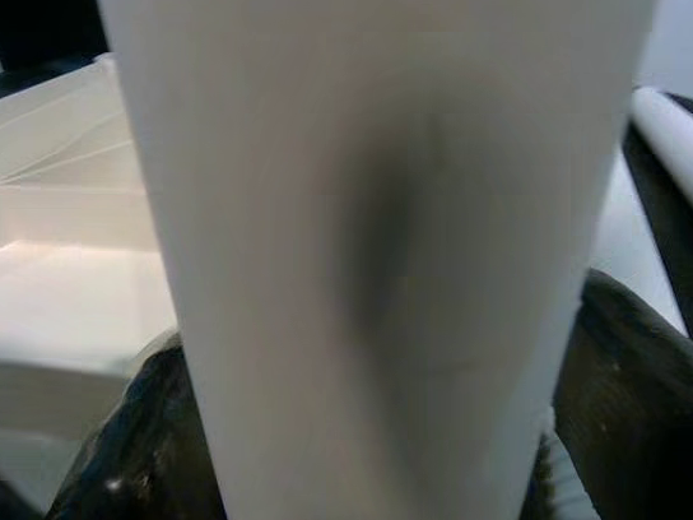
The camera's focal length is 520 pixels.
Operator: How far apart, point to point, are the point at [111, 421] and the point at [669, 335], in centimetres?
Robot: 7 cm
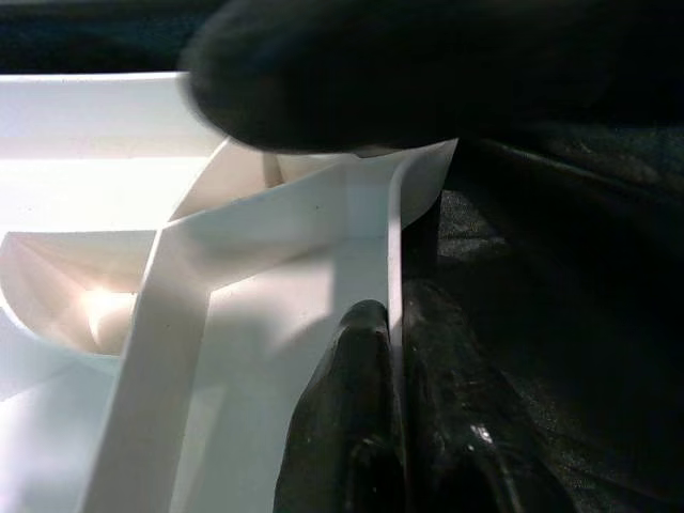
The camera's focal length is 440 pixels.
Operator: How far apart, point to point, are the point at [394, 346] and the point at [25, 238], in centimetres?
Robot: 12 cm
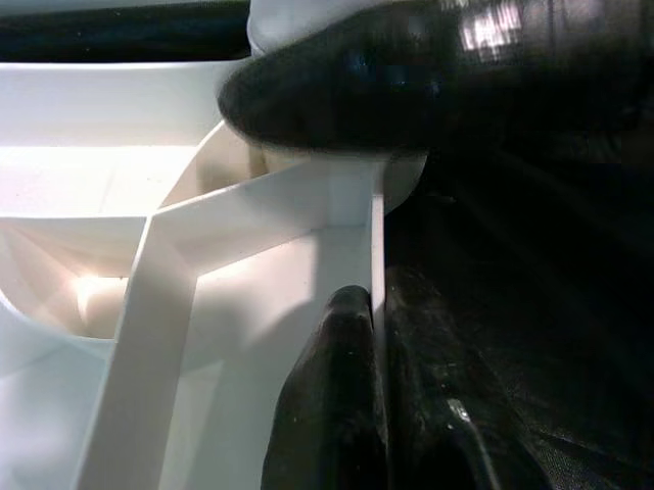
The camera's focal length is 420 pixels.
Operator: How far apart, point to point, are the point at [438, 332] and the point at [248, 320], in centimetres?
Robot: 8 cm
